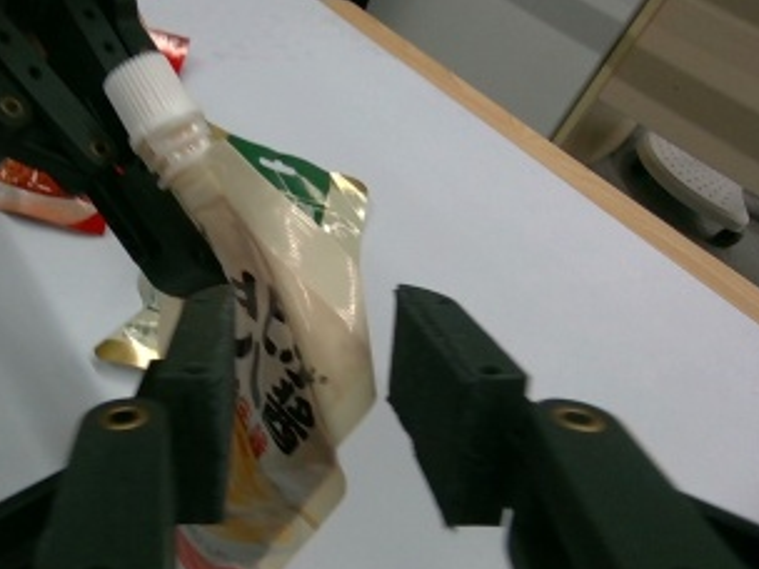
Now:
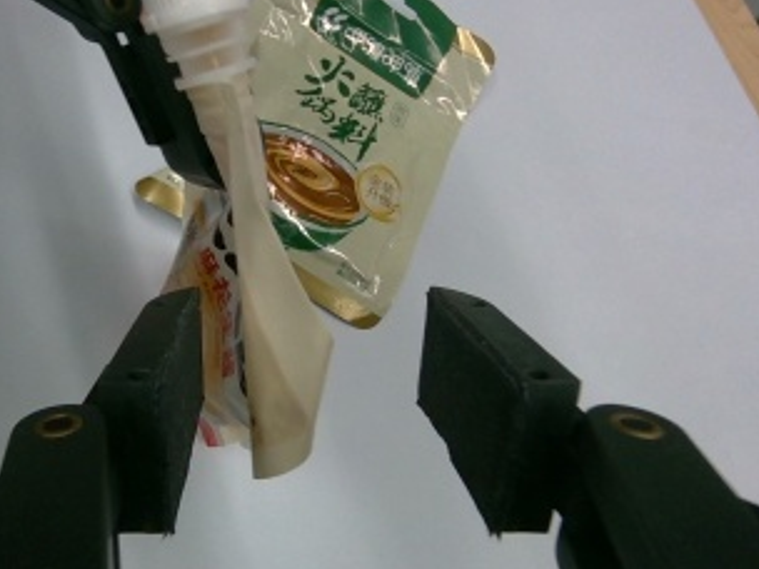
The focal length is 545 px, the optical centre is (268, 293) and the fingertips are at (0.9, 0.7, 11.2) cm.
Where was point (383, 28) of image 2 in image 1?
[272, 185]
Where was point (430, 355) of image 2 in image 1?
[398, 353]
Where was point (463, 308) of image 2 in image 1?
[427, 305]
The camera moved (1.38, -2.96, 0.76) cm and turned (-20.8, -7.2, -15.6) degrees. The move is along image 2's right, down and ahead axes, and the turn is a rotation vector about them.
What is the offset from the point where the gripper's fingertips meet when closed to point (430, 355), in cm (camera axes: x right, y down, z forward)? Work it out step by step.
Match in image 1: (398, 353)
Lens distortion: small
Corrected for the turn = (398, 353) rotated by (20.8, 7.2, 15.6) degrees = (481, 198)
Disparity in y = 198 - 355 = -157 px
Pixels from centre = 198 - 293 = -95 px
Depth = (focal length * move down - pixels from centre * move ahead) / disparity = (545 * (-2.96) - (-95) * 0.76) / (-157) = (-1613.2 - (-72.2)) / (-157) = -1541 / (-157) = 9.8 cm
Right of the camera = (x - centre x) * depth / focal length = (430 - 268) * 9.8 / 545 = 2.9 cm
Down from the camera = (y - centre y) * depth / focal length = (355 - 293) * 9.8 / 545 = 1.1 cm
Offset = (right, down, depth) - fingertips = (2.9, 1.1, 9.8) - (0.9, 0.7, 11.2) = (2.0, 0.4, -1.4) cm
Between the fingers? maybe
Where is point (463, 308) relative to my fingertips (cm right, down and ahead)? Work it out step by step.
Match in image 1: (427, 305)
Lens distortion: small
Corrected for the turn = (427, 305) rotated by (20.8, 7.2, 15.6) degrees = (532, 156)
Disparity in y = 156 - 308 = -152 px
Pixels from centre = 156 - 293 = -137 px
Depth = (focal length * move down - pixels from centre * move ahead) / disparity = (545 * (-2.96) - (-137) * 0.76) / (-152) = (-1613.2 - (-104.12)) / (-152) = -1509.08 / (-152) = 9.9 cm
Right of the camera = (x - centre x) * depth / focal length = (463 - 268) * 9.9 / 545 = 3.5 cm
Down from the camera = (y - centre y) * depth / focal length = (308 - 293) * 9.9 / 545 = 0.3 cm
Offset = (right, down, depth) - fingertips = (3.5, 0.3, 9.9) - (0.9, 0.7, 11.2) = (2.6, -0.4, -1.3) cm
Between the fingers? maybe
